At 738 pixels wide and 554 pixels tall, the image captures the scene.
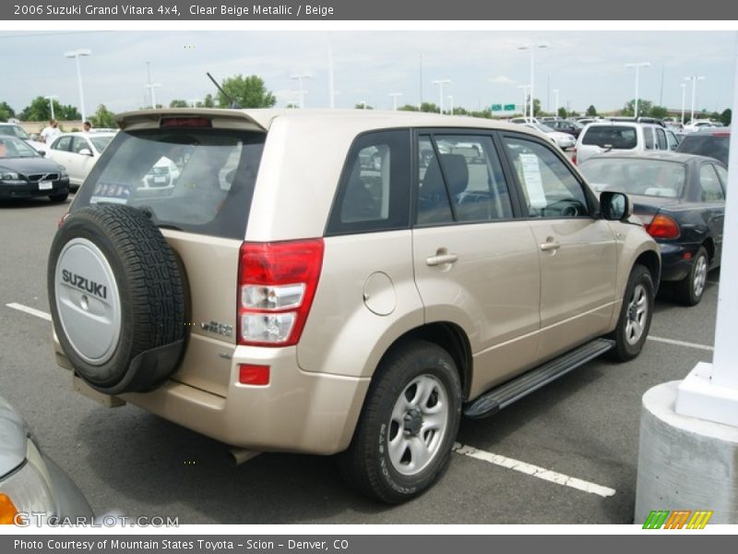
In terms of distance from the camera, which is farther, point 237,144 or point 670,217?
point 670,217

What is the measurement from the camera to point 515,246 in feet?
13.0

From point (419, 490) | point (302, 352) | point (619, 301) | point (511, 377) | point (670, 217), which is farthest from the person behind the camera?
point (670, 217)

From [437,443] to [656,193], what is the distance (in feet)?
16.9

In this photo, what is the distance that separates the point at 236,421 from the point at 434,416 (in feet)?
3.62

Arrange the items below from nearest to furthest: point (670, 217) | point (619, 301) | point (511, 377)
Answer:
point (511, 377) < point (619, 301) < point (670, 217)

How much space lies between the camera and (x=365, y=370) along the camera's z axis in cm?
308

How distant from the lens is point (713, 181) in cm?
816

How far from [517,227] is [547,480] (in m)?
1.40

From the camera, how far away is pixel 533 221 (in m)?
4.23

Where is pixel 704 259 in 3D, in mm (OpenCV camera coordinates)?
(3639, -185, 7660)

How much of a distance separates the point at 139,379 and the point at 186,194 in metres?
0.90

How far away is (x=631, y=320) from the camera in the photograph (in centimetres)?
561

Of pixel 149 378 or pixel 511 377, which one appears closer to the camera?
pixel 149 378

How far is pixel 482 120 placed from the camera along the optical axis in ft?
13.9

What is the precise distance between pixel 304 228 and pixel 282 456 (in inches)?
62.2

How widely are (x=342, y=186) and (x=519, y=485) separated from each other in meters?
1.80

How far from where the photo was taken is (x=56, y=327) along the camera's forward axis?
345cm

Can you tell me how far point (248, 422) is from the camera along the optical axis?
2920mm

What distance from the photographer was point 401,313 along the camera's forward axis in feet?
10.5

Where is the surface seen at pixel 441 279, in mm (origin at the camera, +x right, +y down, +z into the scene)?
(356, 11, 3475)

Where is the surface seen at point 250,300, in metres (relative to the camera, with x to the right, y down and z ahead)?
(-0.49, 0.10, 2.91)

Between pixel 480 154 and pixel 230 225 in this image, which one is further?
pixel 480 154
